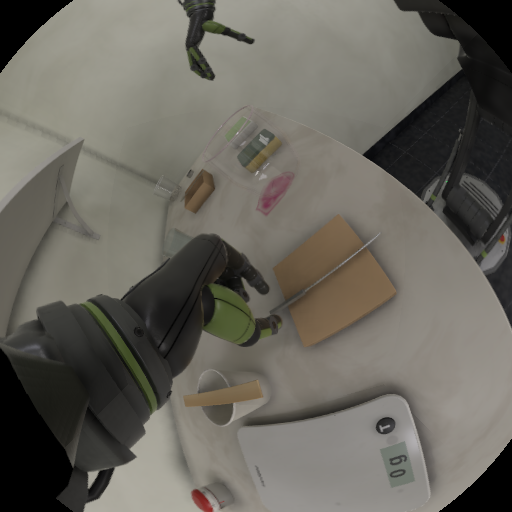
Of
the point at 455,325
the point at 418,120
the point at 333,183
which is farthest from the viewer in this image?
the point at 418,120

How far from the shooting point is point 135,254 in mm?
560

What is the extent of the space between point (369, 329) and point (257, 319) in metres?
0.110

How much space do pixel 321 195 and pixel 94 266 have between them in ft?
1.965

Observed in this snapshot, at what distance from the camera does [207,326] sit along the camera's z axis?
0.313 feet

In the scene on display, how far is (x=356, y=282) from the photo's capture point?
0.525 feet

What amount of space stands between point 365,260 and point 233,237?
24.5 centimetres

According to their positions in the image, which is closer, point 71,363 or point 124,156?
point 71,363

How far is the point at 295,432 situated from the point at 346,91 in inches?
53.20

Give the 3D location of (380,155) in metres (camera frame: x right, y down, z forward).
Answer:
(0.917, -0.741, 1.048)

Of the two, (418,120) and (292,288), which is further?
(418,120)

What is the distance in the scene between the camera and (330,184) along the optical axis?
0.233m

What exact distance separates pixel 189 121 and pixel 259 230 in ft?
2.582

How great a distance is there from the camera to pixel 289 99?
725 millimetres

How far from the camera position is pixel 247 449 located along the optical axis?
158mm

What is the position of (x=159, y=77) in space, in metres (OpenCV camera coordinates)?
(-0.423, -0.783, 0.486)

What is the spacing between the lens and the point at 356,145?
1.006 m

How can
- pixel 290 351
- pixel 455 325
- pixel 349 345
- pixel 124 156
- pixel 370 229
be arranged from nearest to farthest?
pixel 455 325 → pixel 349 345 → pixel 370 229 → pixel 290 351 → pixel 124 156

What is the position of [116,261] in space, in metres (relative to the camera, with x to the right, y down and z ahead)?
(-0.439, 0.017, 0.485)

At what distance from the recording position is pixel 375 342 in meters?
0.140

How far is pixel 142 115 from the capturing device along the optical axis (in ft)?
1.957

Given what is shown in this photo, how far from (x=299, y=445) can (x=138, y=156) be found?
1138mm

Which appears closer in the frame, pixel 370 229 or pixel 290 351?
pixel 370 229
